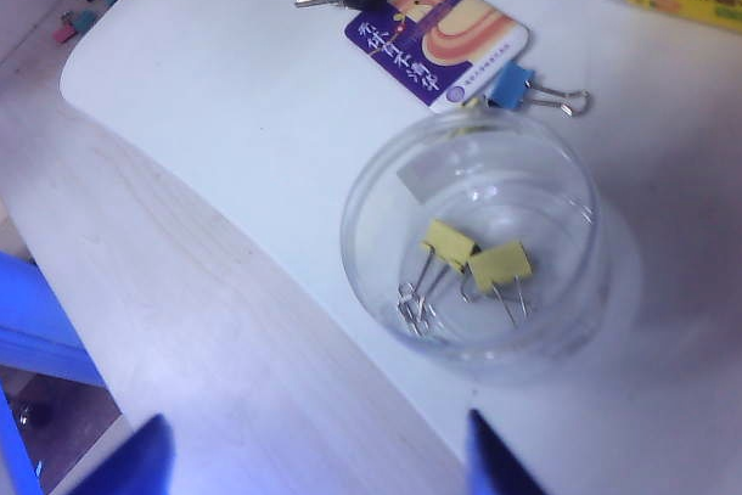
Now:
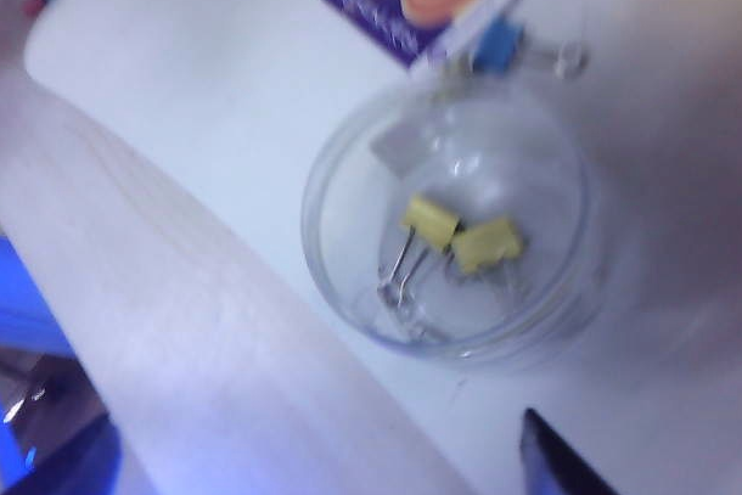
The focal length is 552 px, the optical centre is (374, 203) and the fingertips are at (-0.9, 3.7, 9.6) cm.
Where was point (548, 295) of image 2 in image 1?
[556, 310]
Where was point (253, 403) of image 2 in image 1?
[269, 413]
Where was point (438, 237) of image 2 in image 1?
[456, 257]
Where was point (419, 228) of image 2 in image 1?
[438, 248]
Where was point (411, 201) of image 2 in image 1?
[432, 224]
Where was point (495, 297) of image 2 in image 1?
[507, 312]
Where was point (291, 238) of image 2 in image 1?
[324, 255]
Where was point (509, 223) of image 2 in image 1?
[521, 245]
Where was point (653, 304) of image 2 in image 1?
[653, 319]
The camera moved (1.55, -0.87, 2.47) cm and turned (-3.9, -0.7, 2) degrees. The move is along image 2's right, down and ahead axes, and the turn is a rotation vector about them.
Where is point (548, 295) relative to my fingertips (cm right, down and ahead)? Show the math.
In image 1: (556, 310)
Lens distortion: small
Corrected for the turn = (556, 310) rotated by (3.9, 0.7, -2) degrees = (565, 265)
Parallax in y = 265 − 295 = -30 px
Pixels from centre = 265 − 203 = 62 px
Depth = (focal length × move down − pixels from centre × move ahead) ÷ parallax = (552 × (-0.87) − 62 × 2.47) ÷ (-30) = (-480.24 − 153.14) ÷ (-30) = -633.38 ÷ (-30) = 21.1 cm
Right of the camera = (x − centre x) × depth ÷ focal length = (548 − 374) × 21.1 ÷ 552 = 6.7 cm
Down from the camera = (y − centre y) × depth ÷ focal length = (295 − 203) × 21.1 ÷ 552 = 3.5 cm
From the fingertips = (right, down, depth) − fingertips = (6.7, 3.5, 21.1) − (-0.9, 3.7, 9.6) = (7.6, -0.2, 11.5) cm
Between the fingers? no
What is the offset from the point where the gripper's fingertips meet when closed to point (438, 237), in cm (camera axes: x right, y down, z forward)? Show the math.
In image 1: (456, 257)
Lens distortion: small
Corrected for the turn = (456, 257) rotated by (3.9, 0.7, -2) degrees = (464, 216)
Parallax in x = 464 − 438 = 26 px
Pixels from centre = 464 − 374 = 90 px
Depth = (focal length × move right − pixels from centre × move ahead) ÷ parallax = (552 × 1.55 − 90 × 2.47) ÷ 26 = (855.6 − 222.3) ÷ 26 = 633.3 ÷ 26 = 24.4 cm
Right of the camera = (x − centre x) × depth ÷ focal length = (438 − 374) × 24.4 ÷ 552 = 2.8 cm
Down from the camera = (y − centre y) × depth ÷ focal length = (237 − 203) × 24.4 ÷ 552 = 1.5 cm
From the fingertips = (right, down, depth) − fingertips = (2.8, 1.5, 24.4) − (-0.9, 3.7, 9.6) = (3.7, -2.2, 14.8) cm
Between the fingers? no
